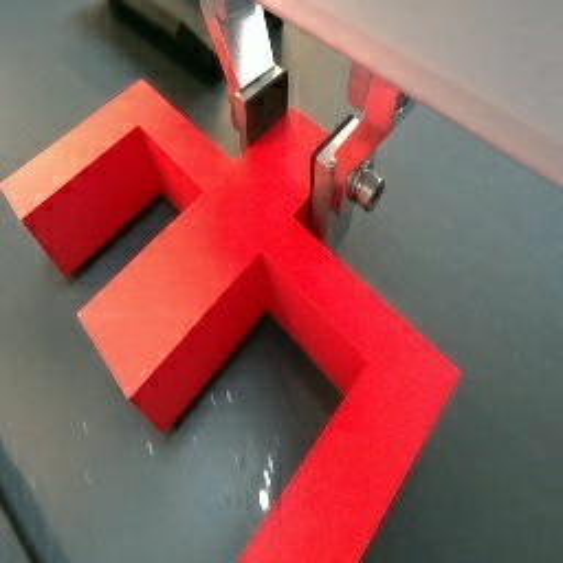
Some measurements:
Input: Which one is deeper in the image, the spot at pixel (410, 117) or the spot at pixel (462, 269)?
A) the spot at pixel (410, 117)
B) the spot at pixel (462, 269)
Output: A
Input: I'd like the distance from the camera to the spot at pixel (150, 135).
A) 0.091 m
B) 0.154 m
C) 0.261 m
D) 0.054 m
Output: B
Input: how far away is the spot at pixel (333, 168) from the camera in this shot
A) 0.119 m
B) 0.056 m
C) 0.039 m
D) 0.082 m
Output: A
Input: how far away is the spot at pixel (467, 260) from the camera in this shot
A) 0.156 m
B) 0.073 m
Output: A
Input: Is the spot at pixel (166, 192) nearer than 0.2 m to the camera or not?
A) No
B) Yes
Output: B
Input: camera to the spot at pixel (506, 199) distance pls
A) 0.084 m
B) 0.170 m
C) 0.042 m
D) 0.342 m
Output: B
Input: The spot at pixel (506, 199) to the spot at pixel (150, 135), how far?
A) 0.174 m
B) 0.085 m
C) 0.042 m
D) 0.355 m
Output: A
